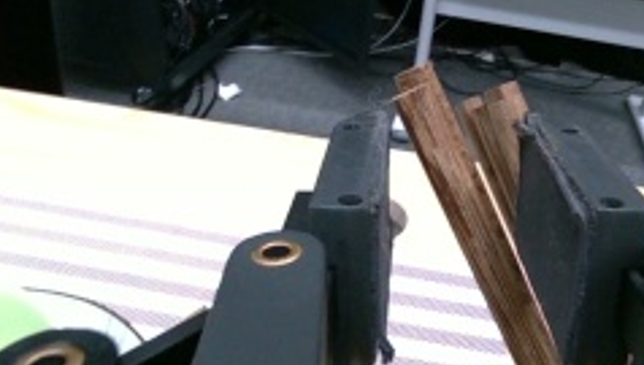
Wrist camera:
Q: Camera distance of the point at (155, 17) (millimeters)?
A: It's roughly 1516 mm from the lens.
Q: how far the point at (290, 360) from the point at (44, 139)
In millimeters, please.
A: Around 466 mm, point to point.
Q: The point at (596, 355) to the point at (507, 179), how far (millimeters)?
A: 38 mm
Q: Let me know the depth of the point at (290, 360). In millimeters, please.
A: Around 56 mm.
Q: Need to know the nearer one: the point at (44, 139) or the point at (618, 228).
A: The point at (618, 228), I think.
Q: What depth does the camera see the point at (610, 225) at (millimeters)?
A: 70 mm, roughly.
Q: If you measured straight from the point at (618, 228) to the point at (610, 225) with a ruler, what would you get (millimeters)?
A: Approximately 1 mm.
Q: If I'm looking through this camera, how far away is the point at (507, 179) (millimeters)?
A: About 106 mm from the camera.
